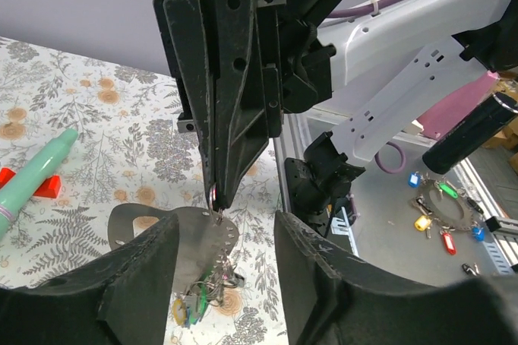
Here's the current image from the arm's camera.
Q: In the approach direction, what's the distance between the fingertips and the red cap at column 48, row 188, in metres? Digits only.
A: 0.204
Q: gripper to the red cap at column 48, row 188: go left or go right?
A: left
